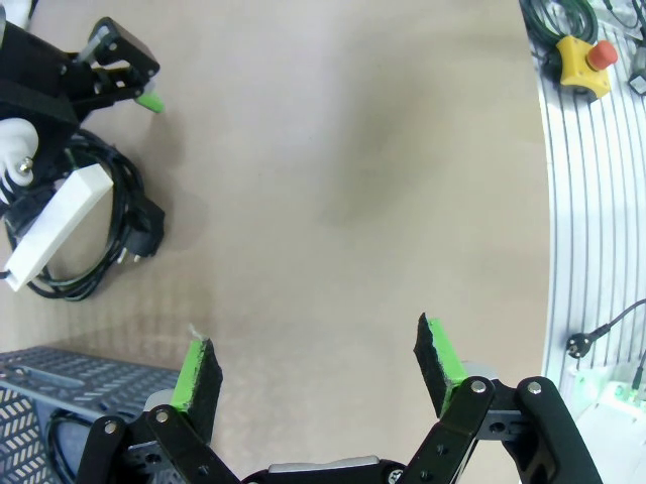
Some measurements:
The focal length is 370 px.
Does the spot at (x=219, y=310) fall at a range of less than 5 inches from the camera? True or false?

false

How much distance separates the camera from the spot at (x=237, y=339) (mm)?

284 millimeters

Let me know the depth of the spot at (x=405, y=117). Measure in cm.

28.8 centimeters

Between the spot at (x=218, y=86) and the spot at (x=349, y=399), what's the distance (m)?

0.289 meters

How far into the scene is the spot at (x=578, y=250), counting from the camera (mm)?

421 millimeters

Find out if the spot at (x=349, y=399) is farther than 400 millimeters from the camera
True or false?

false

